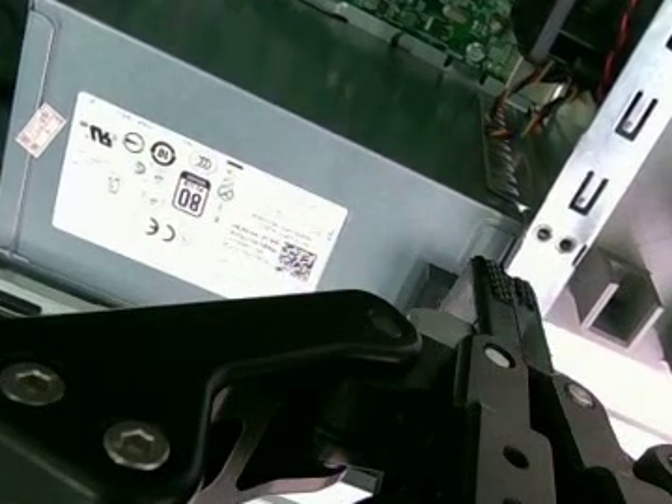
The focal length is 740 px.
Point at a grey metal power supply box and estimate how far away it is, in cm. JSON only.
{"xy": [219, 142], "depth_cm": 20.1}
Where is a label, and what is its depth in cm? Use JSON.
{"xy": [148, 195], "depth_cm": 20.9}
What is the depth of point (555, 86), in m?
0.294
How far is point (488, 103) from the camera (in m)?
0.315
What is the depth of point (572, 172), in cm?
18.7
